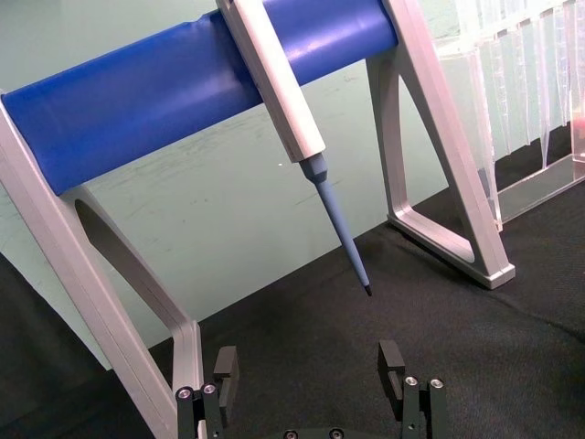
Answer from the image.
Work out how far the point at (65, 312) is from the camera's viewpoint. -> About 625 mm.
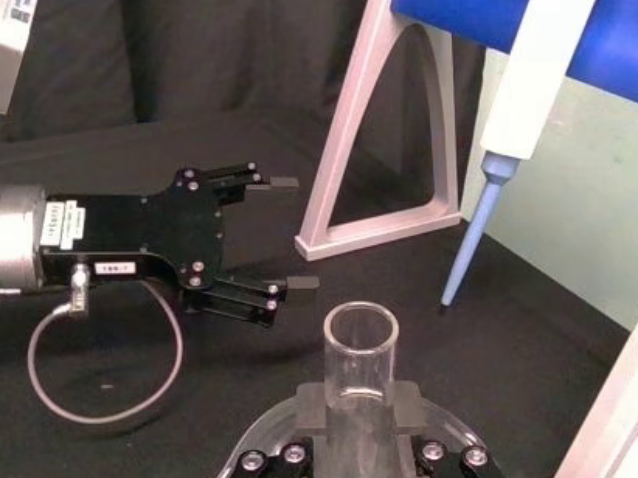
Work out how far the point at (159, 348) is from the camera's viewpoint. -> About 422 mm.
